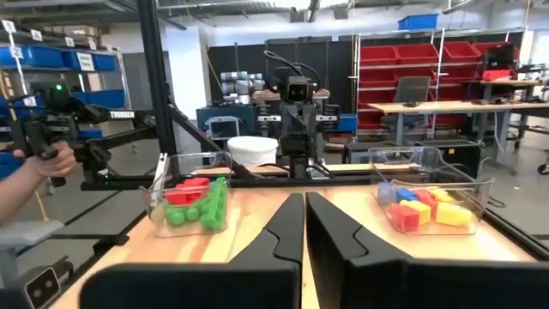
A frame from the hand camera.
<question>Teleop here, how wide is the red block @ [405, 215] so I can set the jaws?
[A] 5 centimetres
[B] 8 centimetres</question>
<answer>[A] 5 centimetres</answer>
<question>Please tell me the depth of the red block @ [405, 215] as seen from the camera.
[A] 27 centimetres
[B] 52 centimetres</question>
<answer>[B] 52 centimetres</answer>
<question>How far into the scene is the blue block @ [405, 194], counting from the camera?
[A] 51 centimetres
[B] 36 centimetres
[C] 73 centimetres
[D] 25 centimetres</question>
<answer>[A] 51 centimetres</answer>
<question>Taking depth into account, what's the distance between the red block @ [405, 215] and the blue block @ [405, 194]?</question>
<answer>4 centimetres</answer>
